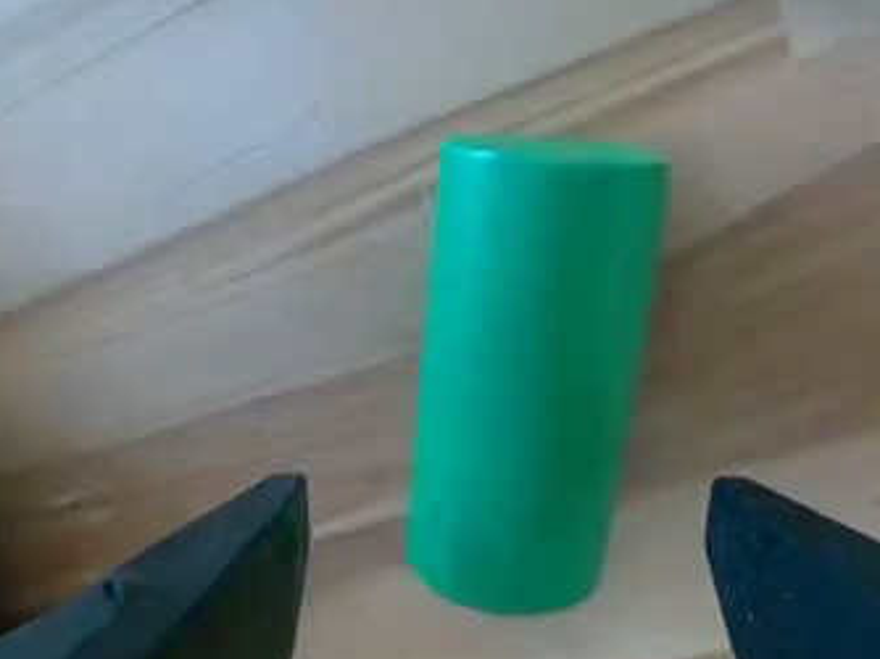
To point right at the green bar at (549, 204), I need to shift 0 centimetres to the right and 4 centimetres up.
